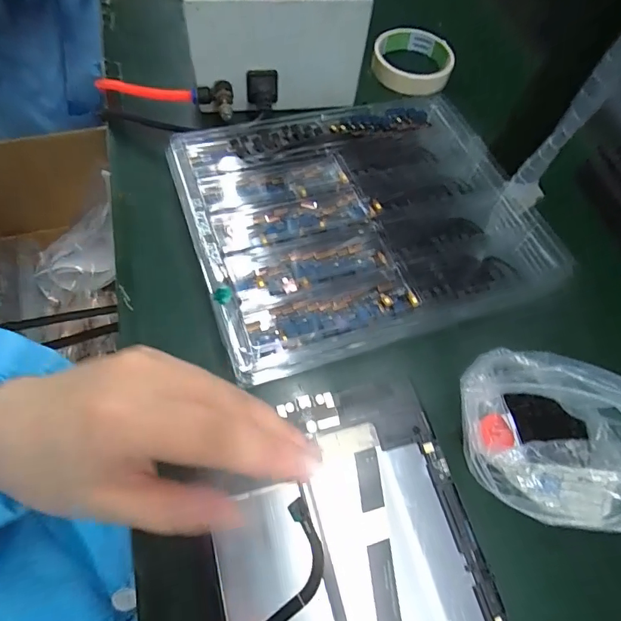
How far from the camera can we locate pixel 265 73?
0.40m

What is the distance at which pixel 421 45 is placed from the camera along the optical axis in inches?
19.43

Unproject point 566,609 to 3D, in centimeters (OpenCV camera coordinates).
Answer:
(25.6, 29.9, 42.7)

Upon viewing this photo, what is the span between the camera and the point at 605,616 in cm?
41.2

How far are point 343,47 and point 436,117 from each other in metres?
0.11

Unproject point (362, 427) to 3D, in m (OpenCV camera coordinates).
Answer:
(0.033, 0.074, 0.269)

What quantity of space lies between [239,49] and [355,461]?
14.06 inches

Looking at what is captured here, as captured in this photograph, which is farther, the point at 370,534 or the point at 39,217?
the point at 39,217

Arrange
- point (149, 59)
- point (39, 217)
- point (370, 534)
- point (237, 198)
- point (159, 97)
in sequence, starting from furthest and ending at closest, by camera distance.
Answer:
point (39, 217) > point (149, 59) > point (159, 97) > point (237, 198) > point (370, 534)

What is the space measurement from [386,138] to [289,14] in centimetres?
13.0

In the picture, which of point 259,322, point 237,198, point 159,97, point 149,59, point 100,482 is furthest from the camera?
point 149,59

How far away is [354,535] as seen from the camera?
0.802 ft

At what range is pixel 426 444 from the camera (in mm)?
269

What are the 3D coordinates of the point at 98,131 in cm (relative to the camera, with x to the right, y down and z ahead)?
(-31.7, -26.9, 63.9)

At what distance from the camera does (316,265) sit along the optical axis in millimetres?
327

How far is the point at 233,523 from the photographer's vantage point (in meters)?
0.17

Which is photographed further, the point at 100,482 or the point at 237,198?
the point at 237,198

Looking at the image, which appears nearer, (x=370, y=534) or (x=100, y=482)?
(x=100, y=482)

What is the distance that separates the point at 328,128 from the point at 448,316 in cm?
20.4

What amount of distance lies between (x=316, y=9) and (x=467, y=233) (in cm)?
22.7

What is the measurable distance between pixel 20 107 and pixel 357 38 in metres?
0.67

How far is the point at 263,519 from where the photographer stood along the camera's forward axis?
24.8 centimetres

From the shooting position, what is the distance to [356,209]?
34.9cm
